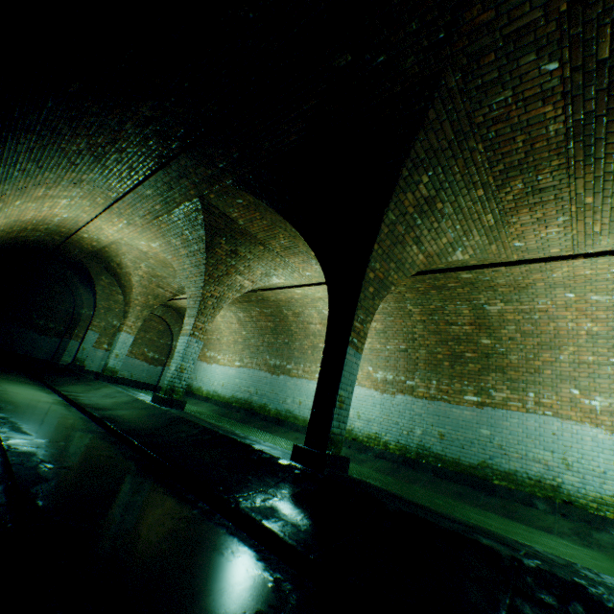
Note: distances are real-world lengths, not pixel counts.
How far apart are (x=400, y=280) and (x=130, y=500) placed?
4.87 metres

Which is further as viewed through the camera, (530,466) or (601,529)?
(530,466)

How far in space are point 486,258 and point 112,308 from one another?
15811 millimetres

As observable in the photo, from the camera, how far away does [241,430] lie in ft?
34.7

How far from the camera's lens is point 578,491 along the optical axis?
6.09 meters

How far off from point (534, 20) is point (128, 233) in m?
9.87

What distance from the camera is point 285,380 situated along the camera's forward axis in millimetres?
12172

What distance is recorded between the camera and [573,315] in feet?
21.4

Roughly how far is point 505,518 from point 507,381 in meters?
2.94

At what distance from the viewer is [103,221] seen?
855 centimetres

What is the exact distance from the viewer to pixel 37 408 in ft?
20.0

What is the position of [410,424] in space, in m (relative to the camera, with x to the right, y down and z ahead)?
(2.88, 3.29, 8.59)

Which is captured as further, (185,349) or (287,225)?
(185,349)

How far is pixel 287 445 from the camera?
9.17 meters

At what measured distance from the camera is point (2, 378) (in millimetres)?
8906

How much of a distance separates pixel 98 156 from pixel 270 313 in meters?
8.05

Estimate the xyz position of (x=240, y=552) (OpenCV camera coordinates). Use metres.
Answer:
(-0.55, 2.03, 2.54)

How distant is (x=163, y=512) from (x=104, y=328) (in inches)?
588

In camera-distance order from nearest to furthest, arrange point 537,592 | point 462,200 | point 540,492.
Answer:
point 537,592, point 462,200, point 540,492

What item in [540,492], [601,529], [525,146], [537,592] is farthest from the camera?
[540,492]

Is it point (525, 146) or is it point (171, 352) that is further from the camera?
point (171, 352)

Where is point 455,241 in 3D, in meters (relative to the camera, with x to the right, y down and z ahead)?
(2.62, -1.16, 5.42)

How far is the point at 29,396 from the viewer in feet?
23.3
